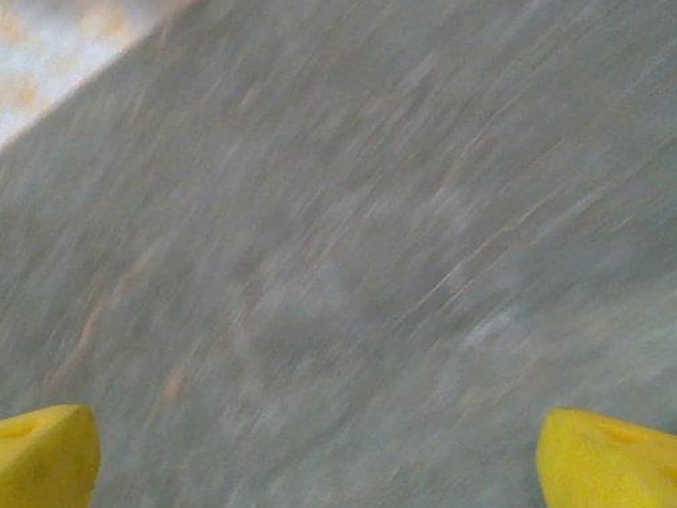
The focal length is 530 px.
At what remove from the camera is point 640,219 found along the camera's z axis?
0.738 ft

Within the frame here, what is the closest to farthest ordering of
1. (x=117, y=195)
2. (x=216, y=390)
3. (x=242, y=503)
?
(x=242, y=503)
(x=216, y=390)
(x=117, y=195)

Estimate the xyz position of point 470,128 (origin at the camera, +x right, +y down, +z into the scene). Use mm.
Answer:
(70, -67, 279)

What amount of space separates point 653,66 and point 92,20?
46.4 centimetres

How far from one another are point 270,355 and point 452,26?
21.9 cm

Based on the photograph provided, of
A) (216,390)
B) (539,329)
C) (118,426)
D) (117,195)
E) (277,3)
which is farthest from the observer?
(117,195)

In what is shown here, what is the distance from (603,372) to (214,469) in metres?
0.211

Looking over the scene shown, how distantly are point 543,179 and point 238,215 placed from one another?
19.3cm

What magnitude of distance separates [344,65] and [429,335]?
0.187m

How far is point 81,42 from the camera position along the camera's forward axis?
1.621ft

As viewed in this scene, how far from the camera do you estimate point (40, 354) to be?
42.6cm

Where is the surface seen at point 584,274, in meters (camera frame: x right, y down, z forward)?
(0.106, 0.009, 0.230)

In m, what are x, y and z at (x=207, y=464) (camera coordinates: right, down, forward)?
(-0.076, 0.122, 0.305)

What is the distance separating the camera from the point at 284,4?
1.291ft

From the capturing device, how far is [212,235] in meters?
0.359

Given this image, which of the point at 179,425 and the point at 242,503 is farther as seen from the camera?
the point at 179,425

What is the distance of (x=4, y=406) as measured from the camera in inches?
16.98

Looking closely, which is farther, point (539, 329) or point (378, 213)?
point (378, 213)

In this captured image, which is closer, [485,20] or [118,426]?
[485,20]

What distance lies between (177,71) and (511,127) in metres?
0.301

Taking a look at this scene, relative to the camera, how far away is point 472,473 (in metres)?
0.231

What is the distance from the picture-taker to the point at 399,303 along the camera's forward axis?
0.272m

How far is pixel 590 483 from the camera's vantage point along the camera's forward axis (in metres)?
0.080
